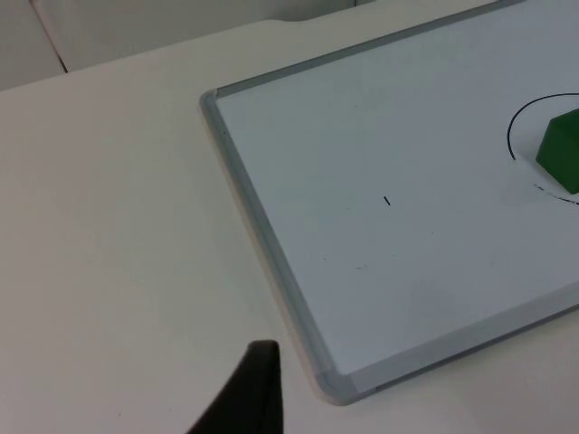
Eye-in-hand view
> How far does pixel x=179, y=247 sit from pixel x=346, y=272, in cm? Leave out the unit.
15.3
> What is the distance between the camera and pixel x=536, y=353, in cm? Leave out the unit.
40.2
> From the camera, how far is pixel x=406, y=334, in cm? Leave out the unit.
42.0
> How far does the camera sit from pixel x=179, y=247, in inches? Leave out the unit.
19.7
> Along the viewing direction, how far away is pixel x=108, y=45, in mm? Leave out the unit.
704
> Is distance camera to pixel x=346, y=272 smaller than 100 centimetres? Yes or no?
yes
